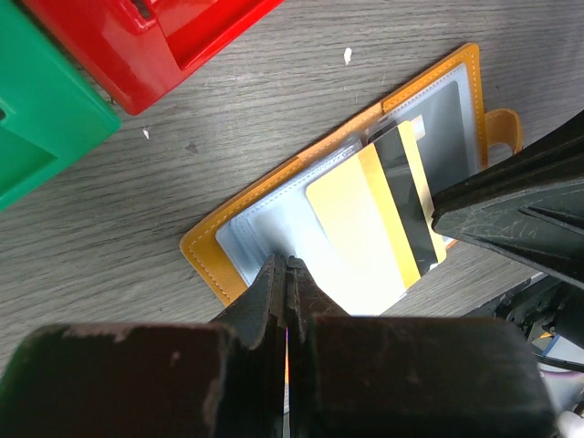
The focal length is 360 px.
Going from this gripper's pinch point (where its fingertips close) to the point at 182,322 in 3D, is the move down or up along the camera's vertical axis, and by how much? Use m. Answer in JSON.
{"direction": "down", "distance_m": 0.024}

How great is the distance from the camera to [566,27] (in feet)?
0.640

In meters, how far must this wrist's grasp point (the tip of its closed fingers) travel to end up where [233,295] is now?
0.025

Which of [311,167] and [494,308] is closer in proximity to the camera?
[311,167]

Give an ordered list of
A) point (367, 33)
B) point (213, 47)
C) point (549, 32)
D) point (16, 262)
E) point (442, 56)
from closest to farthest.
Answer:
point (213, 47), point (16, 262), point (367, 33), point (442, 56), point (549, 32)

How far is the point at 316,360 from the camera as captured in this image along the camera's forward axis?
0.033 meters

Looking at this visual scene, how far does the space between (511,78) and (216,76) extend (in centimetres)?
16.2

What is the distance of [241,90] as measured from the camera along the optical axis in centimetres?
12.2

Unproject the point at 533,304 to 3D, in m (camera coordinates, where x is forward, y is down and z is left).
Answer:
(0.319, 0.075, -0.216)

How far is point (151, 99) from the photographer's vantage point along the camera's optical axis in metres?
0.078

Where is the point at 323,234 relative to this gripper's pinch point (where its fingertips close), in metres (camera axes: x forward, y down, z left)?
(0.004, -0.013, -0.016)

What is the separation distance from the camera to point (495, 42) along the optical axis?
173mm

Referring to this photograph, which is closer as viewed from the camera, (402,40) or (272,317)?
(272,317)

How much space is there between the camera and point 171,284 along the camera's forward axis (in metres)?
0.138

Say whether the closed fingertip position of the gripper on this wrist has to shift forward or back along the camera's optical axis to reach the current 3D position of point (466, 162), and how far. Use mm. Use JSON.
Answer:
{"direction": "forward", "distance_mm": 37}

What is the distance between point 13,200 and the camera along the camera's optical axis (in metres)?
0.076

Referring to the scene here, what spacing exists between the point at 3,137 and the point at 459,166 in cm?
18.4

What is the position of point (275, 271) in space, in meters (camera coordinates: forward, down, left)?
(0.121, 0.017, 0.006)

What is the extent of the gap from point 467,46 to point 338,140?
0.252 feet

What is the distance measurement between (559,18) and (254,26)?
0.580 feet

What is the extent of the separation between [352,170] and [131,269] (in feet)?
0.303

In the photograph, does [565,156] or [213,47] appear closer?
[213,47]

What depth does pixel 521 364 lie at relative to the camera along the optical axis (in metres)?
0.032

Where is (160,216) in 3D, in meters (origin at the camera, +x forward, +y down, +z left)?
(0.126, -0.002, 0.047)

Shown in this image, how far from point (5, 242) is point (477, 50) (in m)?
0.200

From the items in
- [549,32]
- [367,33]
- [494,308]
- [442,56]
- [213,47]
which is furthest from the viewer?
[494,308]

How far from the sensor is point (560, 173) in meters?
0.140
